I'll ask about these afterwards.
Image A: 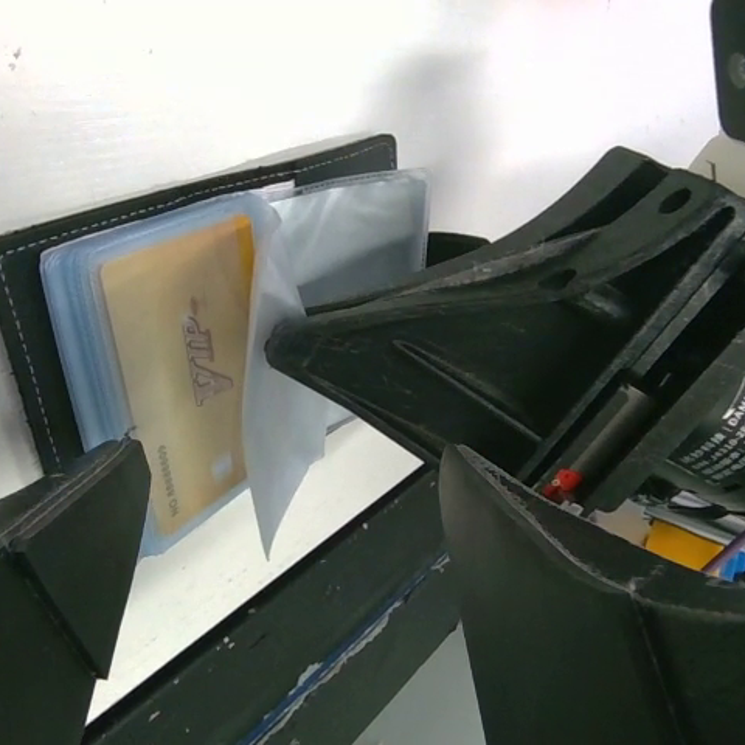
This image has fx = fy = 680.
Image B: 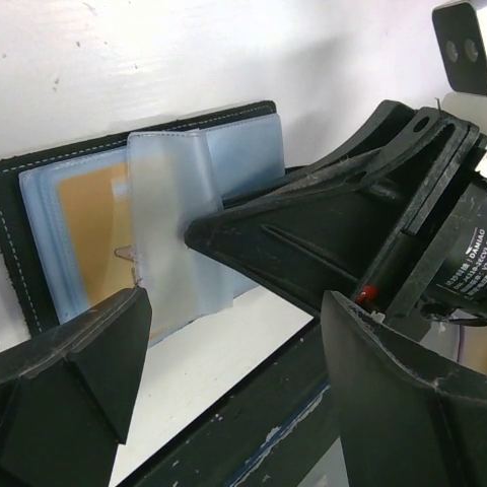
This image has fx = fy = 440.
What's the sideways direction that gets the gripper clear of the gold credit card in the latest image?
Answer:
Right.
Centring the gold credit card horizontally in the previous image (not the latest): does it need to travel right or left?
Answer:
Right.
